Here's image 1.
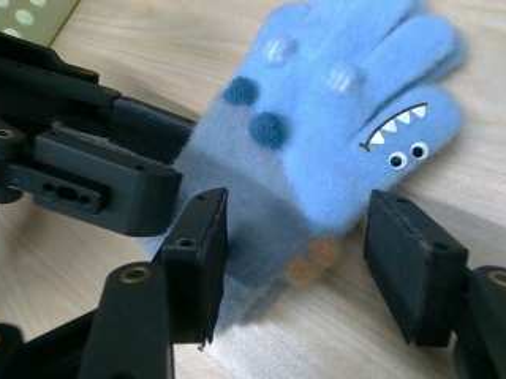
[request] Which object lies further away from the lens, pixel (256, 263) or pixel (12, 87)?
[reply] Pixel (12, 87).
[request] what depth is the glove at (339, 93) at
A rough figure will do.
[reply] Approximately 116 mm.
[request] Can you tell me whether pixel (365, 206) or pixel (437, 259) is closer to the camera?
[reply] Pixel (437, 259).
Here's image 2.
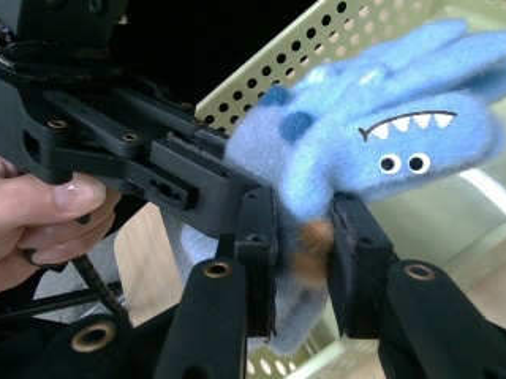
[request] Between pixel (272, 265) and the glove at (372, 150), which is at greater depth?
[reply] The glove at (372, 150).
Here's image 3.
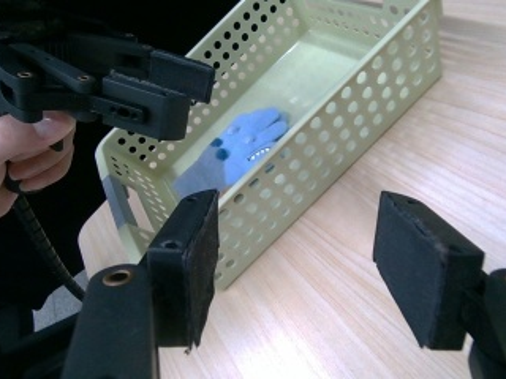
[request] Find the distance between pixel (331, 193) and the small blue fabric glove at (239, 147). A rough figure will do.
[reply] Approximately 105 mm.
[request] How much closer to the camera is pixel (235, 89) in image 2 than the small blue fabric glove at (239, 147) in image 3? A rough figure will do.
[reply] 68 mm.
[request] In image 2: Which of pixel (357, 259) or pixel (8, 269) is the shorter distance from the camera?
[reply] Pixel (357, 259).
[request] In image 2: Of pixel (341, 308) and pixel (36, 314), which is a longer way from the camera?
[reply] Pixel (36, 314).
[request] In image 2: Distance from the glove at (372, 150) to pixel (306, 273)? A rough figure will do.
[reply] Approximately 46 mm.
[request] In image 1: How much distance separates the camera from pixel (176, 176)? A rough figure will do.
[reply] Approximately 103 mm.
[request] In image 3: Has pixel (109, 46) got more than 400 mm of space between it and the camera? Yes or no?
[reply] No.
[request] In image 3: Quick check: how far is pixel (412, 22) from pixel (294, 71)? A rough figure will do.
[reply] Approximately 175 mm.
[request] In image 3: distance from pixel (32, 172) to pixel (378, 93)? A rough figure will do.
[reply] Approximately 246 mm.
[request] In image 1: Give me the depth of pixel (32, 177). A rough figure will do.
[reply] Approximately 97 mm.
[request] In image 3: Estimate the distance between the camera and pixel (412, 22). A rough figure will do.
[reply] Approximately 230 mm.
